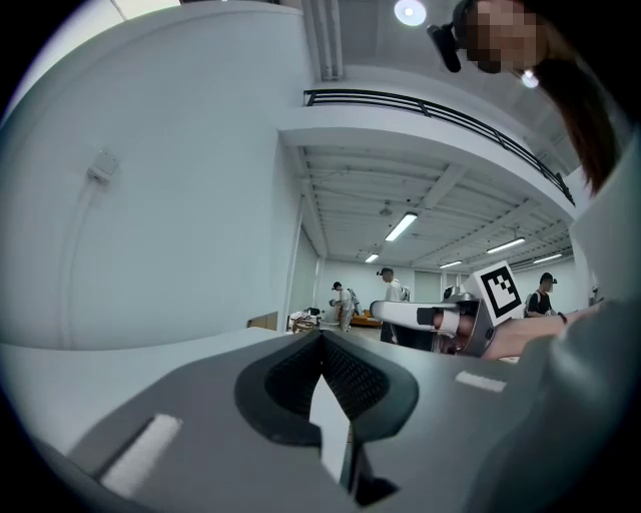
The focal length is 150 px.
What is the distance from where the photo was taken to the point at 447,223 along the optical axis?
2651 millimetres

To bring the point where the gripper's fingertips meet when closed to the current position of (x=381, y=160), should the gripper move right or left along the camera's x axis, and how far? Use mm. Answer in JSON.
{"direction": "right", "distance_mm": 764}

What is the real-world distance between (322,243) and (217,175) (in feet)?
12.159

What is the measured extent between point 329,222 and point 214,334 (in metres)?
3.226

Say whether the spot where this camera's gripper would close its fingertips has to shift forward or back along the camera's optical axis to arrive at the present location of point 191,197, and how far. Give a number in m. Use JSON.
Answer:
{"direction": "forward", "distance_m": 0.418}

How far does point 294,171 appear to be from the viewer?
1.800 metres

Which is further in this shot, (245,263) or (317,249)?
(317,249)

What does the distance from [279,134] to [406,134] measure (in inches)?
45.99

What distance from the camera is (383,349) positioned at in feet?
0.232

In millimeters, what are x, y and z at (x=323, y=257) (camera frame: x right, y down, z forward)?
(115, 48, 4855)

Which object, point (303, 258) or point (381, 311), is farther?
point (303, 258)

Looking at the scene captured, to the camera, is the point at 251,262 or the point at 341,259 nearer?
the point at 251,262

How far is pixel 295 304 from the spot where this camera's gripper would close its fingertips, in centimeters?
333.4

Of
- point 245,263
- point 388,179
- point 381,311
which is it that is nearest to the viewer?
point 381,311

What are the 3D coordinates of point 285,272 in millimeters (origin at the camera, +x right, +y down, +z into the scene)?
(-431, 213, 1909)

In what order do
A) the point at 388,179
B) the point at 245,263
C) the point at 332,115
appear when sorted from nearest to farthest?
the point at 245,263 < the point at 332,115 < the point at 388,179

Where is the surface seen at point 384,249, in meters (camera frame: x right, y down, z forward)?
(2.009, -0.172, 4.482)

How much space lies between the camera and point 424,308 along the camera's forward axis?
141mm

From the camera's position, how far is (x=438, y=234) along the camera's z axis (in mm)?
3183

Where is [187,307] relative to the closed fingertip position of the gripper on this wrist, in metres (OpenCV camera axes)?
(-0.612, 0.184, 0.435)

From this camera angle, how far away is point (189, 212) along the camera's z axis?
0.533 m

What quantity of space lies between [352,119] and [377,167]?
2.686 feet

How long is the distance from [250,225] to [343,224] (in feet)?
9.125

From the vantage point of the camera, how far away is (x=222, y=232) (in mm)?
764

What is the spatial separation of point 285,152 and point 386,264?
4.434 metres

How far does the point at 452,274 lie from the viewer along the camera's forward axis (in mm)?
4515

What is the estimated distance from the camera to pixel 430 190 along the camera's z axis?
1.886 meters
